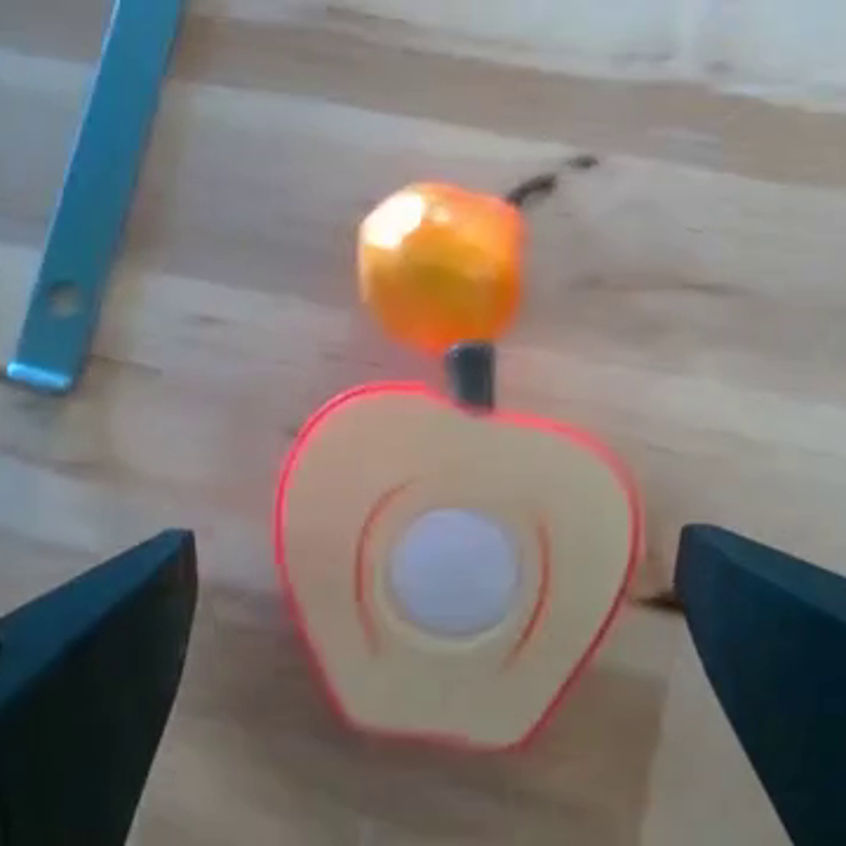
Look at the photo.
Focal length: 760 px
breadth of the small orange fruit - 2.9 centimetres
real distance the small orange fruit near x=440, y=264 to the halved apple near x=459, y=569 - 5.1 centimetres
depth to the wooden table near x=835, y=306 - 14.6 centimetres
